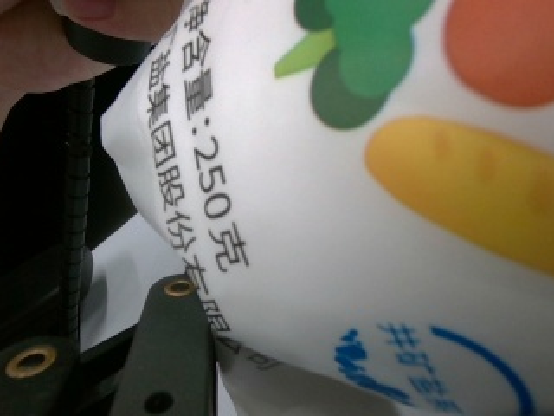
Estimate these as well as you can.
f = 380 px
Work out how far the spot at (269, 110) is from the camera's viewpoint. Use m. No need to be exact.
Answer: Maybe 0.06 m.
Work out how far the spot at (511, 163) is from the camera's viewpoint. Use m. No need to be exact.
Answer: Maybe 0.04 m.
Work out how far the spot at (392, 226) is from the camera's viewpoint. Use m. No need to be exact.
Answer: Maybe 0.05 m.
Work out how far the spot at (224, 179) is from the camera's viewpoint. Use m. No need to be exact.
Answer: Maybe 0.06 m.
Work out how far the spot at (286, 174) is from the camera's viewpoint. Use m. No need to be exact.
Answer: Maybe 0.06 m.
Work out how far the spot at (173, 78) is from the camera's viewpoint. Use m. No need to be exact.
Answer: Maybe 0.07 m.
